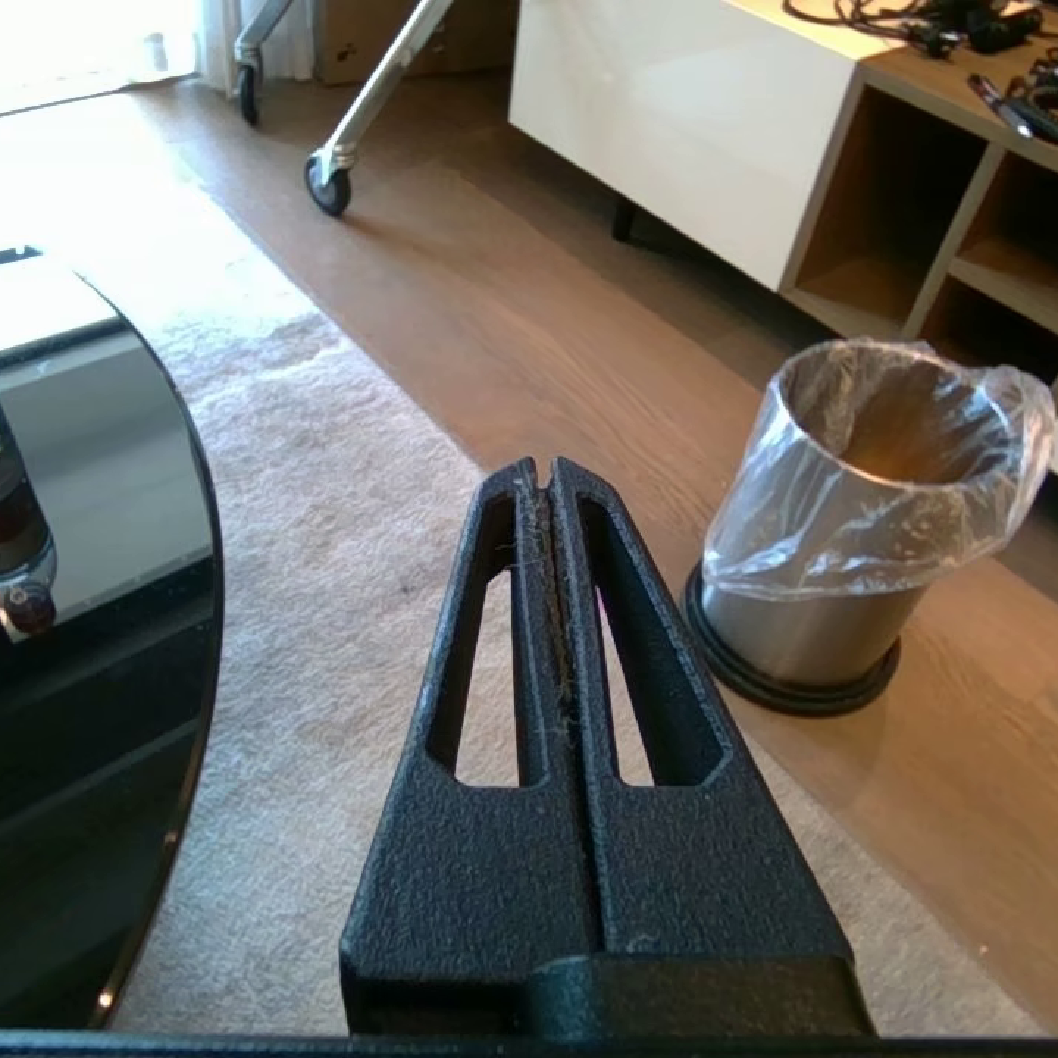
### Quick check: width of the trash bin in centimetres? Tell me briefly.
The trash bin: about 18.7 cm.

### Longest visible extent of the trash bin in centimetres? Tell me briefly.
I'd put the trash bin at 36.4 cm.

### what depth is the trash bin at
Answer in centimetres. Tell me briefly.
77.5 cm.

